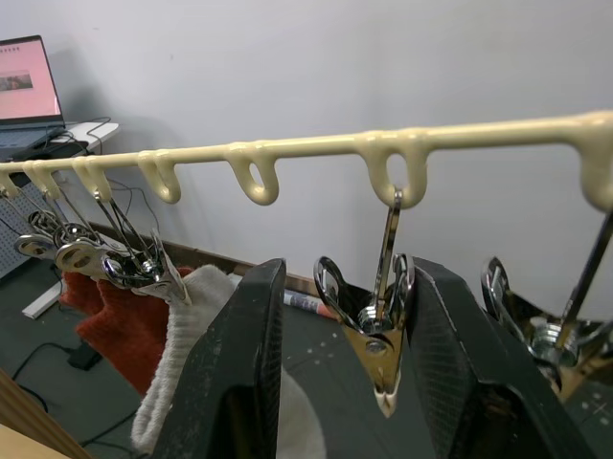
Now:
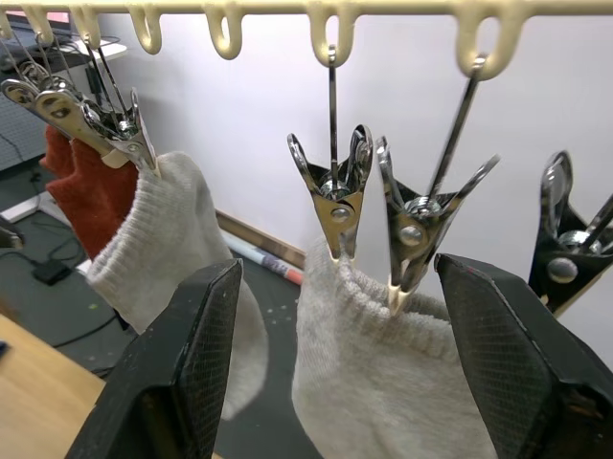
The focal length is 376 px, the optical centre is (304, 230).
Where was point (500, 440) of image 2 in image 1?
on the gripper
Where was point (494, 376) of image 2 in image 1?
on the gripper
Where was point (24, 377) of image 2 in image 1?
out of view
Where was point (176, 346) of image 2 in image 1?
on the gripper
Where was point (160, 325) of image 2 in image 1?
on the gripper
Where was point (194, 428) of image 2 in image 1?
on the gripper
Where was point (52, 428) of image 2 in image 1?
out of view
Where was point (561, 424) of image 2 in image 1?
on the gripper
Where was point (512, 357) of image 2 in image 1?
on the gripper
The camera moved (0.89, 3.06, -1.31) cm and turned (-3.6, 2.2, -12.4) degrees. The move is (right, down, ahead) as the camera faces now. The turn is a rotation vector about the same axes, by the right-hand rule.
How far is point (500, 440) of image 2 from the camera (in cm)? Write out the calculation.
Match in image 1: it moves with the camera, so can't triangulate
Depth ~ 7.3 cm
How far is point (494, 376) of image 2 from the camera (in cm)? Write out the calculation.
Match in image 1: it moves with the camera, so can't triangulate
Depth ~ 7.3 cm
